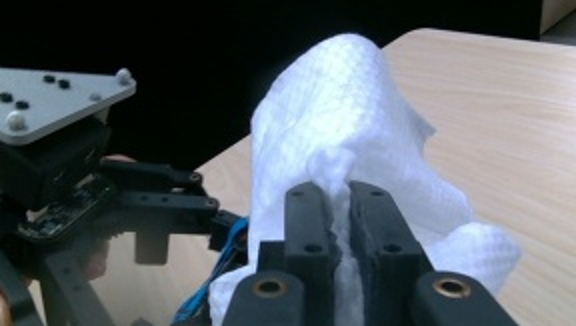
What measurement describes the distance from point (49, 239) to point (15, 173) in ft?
0.101

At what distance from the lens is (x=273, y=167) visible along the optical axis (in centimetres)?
13.1

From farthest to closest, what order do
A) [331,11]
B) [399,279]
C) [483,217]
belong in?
[331,11] → [483,217] → [399,279]

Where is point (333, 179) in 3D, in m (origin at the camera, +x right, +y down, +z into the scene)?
(0.011, 0.004, 0.110)

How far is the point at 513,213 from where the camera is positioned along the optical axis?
0.297m

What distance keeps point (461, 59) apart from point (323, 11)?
0.462 metres

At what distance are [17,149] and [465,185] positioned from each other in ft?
0.971

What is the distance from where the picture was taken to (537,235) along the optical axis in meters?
0.276

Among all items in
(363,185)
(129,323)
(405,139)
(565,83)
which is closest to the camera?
(363,185)

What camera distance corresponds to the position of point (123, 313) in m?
0.367

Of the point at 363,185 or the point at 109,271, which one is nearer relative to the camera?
the point at 363,185

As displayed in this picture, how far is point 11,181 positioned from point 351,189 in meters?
0.142

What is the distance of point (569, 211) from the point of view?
0.281 metres

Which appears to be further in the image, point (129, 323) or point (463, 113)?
point (463, 113)

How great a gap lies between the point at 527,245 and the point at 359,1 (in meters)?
0.766

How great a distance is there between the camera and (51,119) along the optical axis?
0.164 meters

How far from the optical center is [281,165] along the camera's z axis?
12.8 cm

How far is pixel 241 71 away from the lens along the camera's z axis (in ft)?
2.750

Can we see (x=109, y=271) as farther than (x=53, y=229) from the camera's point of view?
Yes

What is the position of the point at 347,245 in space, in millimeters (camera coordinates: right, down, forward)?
(13, 18, 96)

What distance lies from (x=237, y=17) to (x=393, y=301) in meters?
0.795

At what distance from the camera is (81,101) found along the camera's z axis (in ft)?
0.579

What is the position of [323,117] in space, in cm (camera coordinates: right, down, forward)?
(1.0, -1.3, 12.9)
